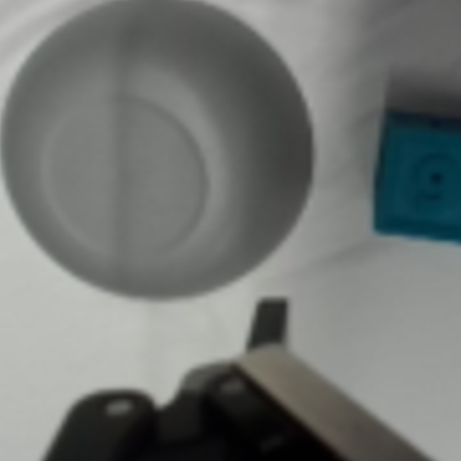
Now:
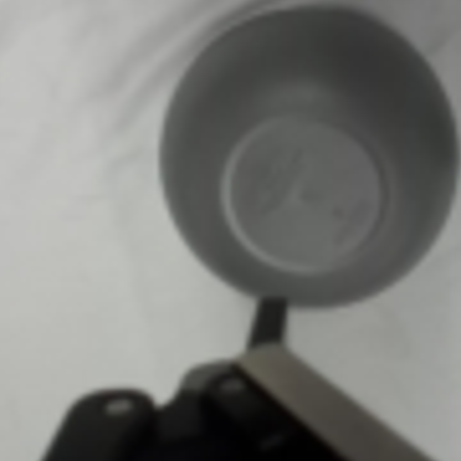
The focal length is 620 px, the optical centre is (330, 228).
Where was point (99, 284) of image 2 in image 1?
out of view
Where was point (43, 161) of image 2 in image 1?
out of view
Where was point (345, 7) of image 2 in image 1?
[224, 8]
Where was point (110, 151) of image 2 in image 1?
out of view
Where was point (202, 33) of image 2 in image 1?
out of view
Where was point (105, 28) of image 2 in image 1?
out of view
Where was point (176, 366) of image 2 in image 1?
out of view
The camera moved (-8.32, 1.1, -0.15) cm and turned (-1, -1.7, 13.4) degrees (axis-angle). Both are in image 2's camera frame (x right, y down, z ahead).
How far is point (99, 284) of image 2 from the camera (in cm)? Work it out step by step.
Match in image 1: out of view, so can't triangulate
Depth by eye: about 40.0 cm
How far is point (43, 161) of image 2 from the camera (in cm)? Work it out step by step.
Match in image 1: out of view, so can't triangulate
Depth by eye: about 37.2 cm
